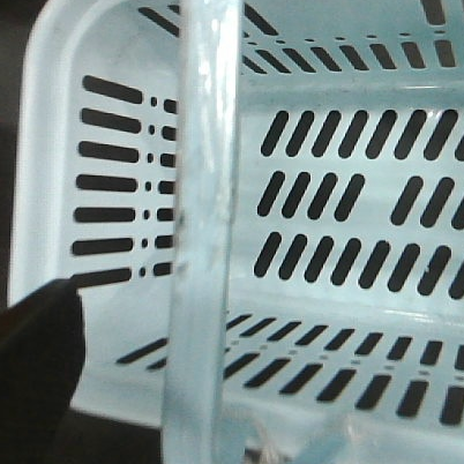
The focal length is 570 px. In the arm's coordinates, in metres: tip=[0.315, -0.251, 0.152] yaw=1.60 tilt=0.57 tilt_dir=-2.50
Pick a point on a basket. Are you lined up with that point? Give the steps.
Basket: at (447, 120)
Going straight down, the gripper lands at: (416, 256)
Gap right in the picture ≈ 0.018 m
Gap up in the picture ≈ 0.079 m
Picture right, in the arm's axes = (cos(yaw), sin(yaw)) = (cos(1.60), sin(1.60)) = (-0.029, 1.000)
Picture up, in the arm's axes = (-sin(yaw), cos(yaw)) = (-1.000, -0.029)
Move = gap right × picture right + gap up × picture up = 0.018 × (-0.029, 1.000) + 0.079 × (-1.000, -0.029) = (-0.080, 0.016) m
Goal = tip + move = (0.315, -0.251) + (-0.080, 0.016) = (0.235, -0.235) m
Distance to move = √((-0.080)² + 0.016²) = 0.082 m
Lined up (within 0.02 m)? 0.082 ≥ 0.02, so no
